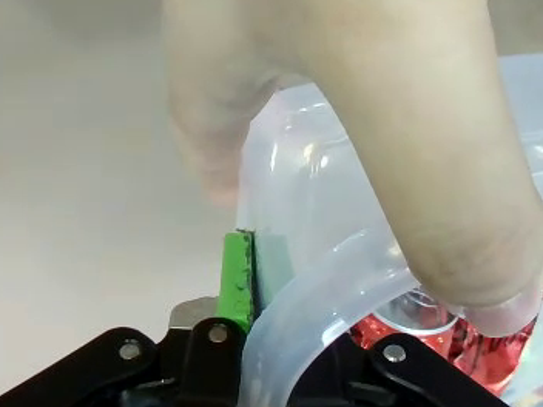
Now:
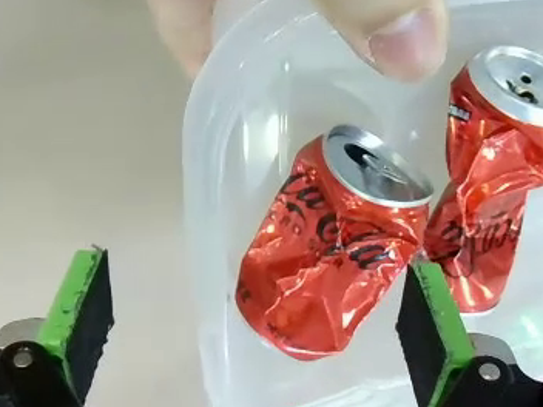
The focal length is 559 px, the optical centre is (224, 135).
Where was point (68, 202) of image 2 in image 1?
[67, 251]
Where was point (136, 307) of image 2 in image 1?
hidden
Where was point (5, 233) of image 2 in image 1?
[3, 282]
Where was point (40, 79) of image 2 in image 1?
[36, 131]
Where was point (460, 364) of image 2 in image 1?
on the gripper
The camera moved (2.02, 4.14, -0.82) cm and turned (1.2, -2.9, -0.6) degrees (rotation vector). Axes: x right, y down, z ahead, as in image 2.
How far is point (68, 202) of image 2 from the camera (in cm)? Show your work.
In image 1: (67, 251)
Lens distortion: too large to triangulate
Estimated depth ≈ 39.8 cm
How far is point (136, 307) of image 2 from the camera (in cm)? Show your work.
In image 1: hidden, so can't triangulate
Estimated depth ≈ 44.7 cm
